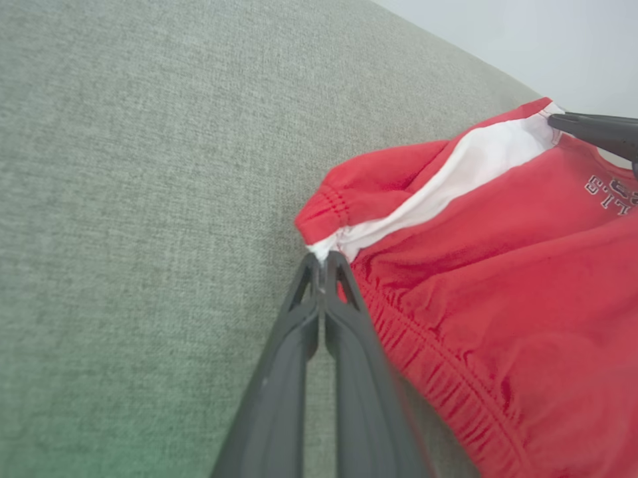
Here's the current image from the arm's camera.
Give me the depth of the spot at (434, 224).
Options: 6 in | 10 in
6 in
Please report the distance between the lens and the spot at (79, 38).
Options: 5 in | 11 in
5 in
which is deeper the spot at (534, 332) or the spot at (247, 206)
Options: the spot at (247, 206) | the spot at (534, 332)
the spot at (534, 332)
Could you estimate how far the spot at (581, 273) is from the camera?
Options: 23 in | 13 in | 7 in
7 in
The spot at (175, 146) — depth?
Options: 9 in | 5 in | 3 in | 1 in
5 in
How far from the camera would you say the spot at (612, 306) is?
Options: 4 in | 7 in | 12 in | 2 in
7 in
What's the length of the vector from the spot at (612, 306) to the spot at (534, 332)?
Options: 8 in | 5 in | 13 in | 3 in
3 in
